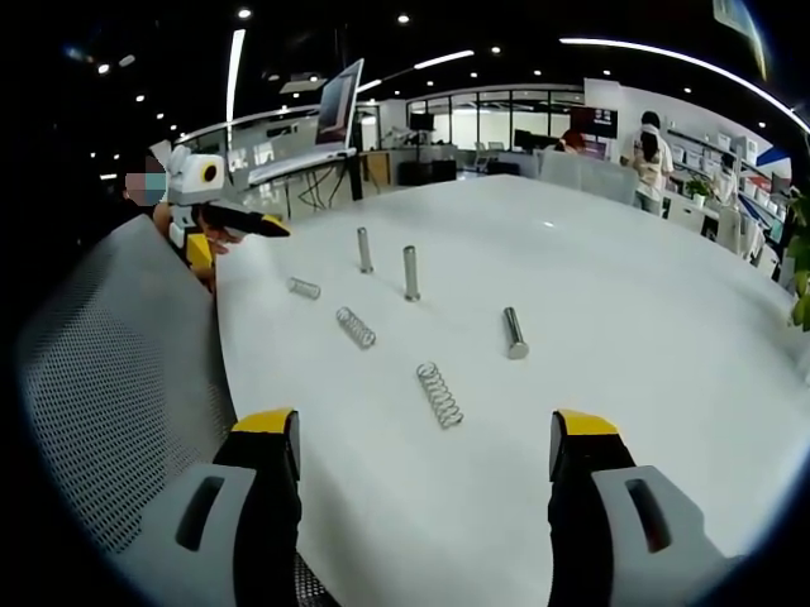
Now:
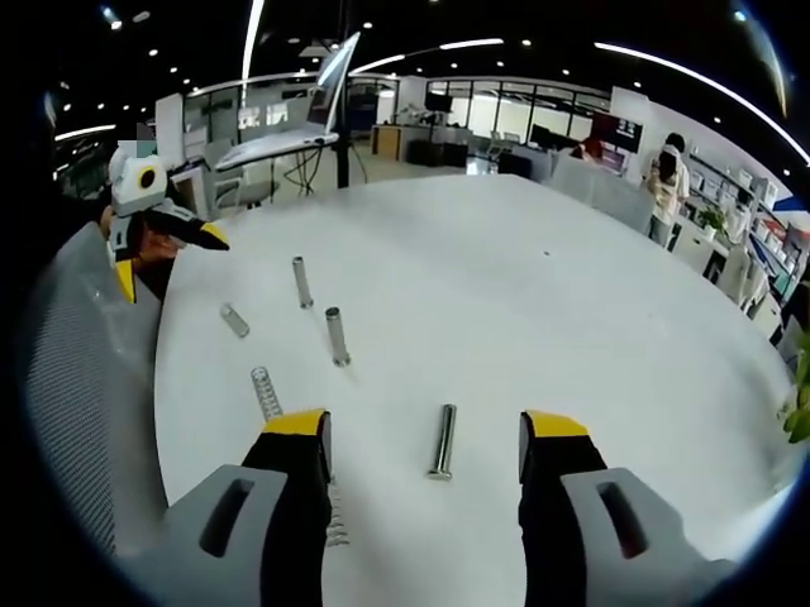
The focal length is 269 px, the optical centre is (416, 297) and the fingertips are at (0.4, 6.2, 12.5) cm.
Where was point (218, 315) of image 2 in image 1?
[284, 288]
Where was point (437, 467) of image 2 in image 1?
[517, 341]
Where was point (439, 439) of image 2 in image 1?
[511, 327]
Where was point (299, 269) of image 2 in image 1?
[363, 238]
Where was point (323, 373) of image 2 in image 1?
[398, 308]
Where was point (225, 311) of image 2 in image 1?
[292, 284]
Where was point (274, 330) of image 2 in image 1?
[342, 291]
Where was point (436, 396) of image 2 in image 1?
[495, 308]
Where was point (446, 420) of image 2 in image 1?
[510, 315]
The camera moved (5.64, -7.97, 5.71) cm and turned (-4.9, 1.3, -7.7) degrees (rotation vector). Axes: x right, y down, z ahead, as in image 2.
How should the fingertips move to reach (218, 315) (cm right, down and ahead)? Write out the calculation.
Match in image 1: (284, 288)
Lens distortion: too large to triangulate
Depth ≈ 25.0 cm
Right of the camera ≈ -23.0 cm
Down from the camera ≈ 2.1 cm
From the fingertips = (right, down, depth) − fingertips = (-23.0, 2.1, 25.0) − (0.4, 6.2, 12.5) = (-23.4, -4.1, 12.5) cm
Would closing now pinch that exact spot? no
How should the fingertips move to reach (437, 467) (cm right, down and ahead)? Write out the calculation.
Match in image 1: (517, 341)
Lens distortion: too large to triangulate
Depth ≈ 15.2 cm
Right of the camera ≈ 1.4 cm
Down from the camera ≈ 11.3 cm
From the fingertips = (right, down, depth) − fingertips = (1.4, 11.3, 15.2) − (0.4, 6.2, 12.5) = (1.0, 5.1, 2.7) cm
Would closing now pinch that exact spot? no
